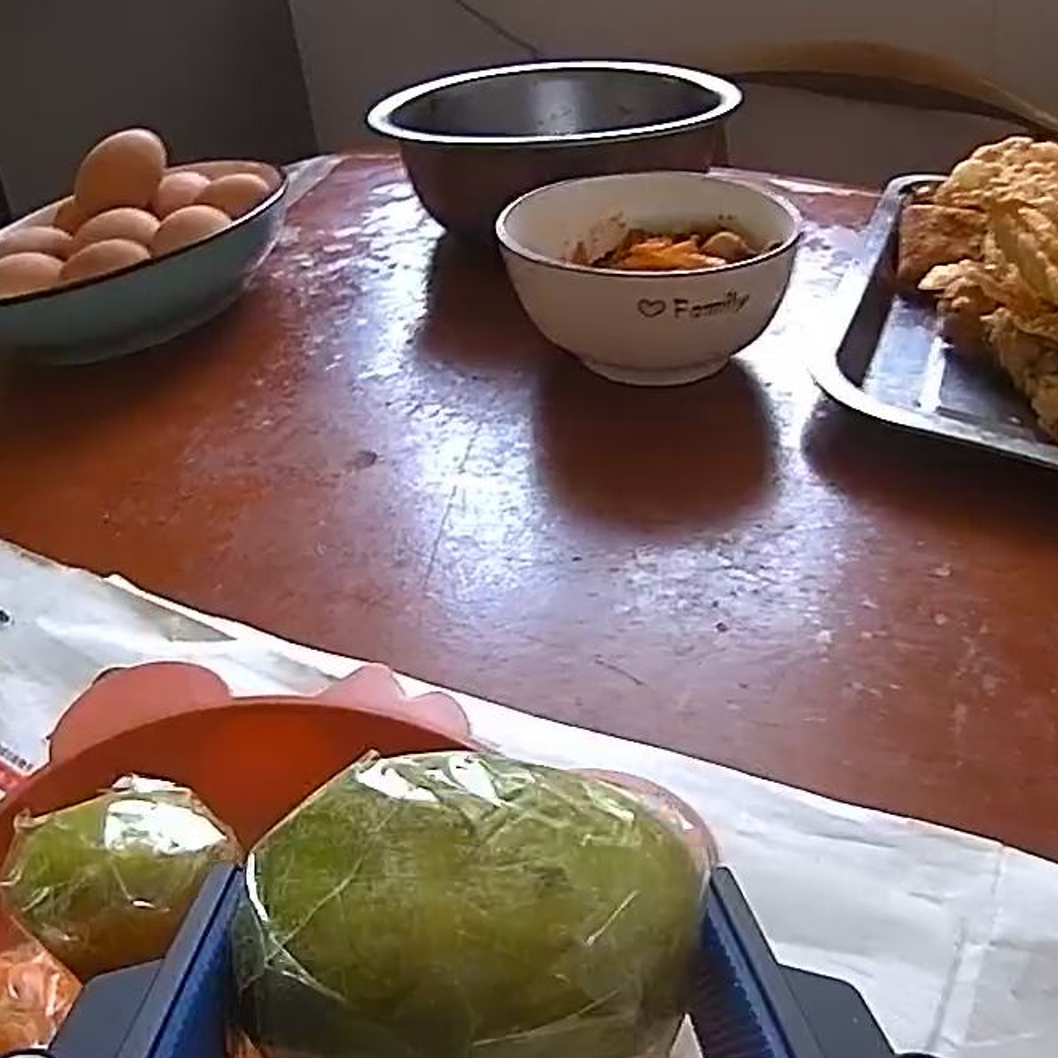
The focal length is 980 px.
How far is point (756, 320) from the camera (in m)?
0.325
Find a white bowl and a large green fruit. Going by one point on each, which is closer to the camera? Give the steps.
White bowl: pixel (626, 325), depth ≈ 32.2 cm
Large green fruit: pixel (466, 938), depth ≈ 9.2 cm
Depths: 9.2 < 32.2
Closer to the camera: large green fruit
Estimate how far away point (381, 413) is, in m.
0.369
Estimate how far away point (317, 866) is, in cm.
10.0
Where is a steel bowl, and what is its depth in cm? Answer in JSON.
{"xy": [466, 151], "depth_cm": 40.2}
